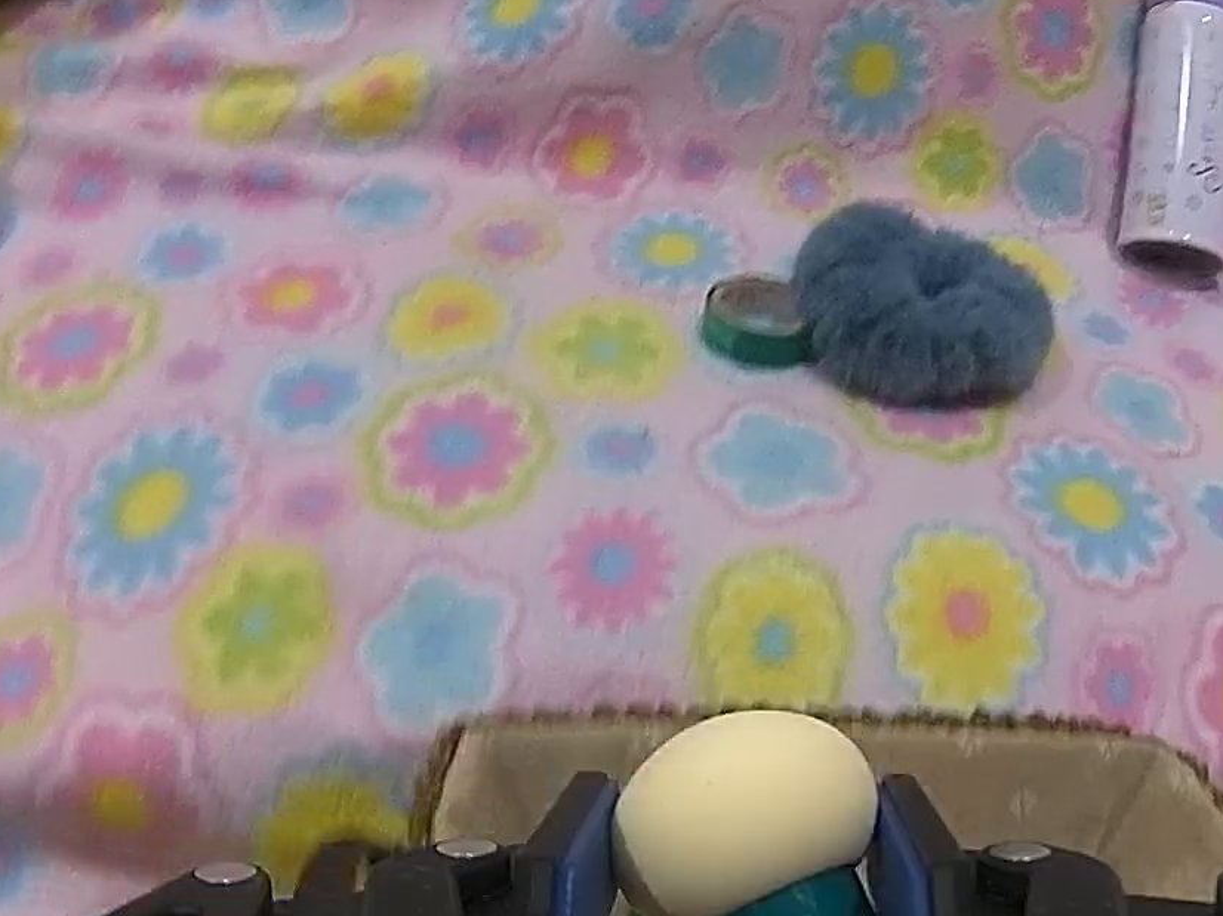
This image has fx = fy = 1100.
1. Hey, quick one: is the blue scrunchie or the small green tin at (x=755, y=315) the smaller object in real life?
small green tin
2. Taking the blue scrunchie as the fixed target, in which direction, right or left, must the basket at (x=1182, y=786) travel within the frame?
left
3. To get to the small green tin at (x=755, y=315), does the purple bottle need to travel up or down in the frame?
down
4. To get to the sponge applicator, which way along the depth axis does the basket at (x=1182, y=786) move, closer to the camera or farther from it?
closer
5. The purple bottle is the target. Does the basket at (x=1182, y=786) need to go farther from the camera or closer to it to reach it? Answer with one word.
farther
6. The direction from the blue scrunchie to the basket at (x=1182, y=786) in the image: down or up?
down
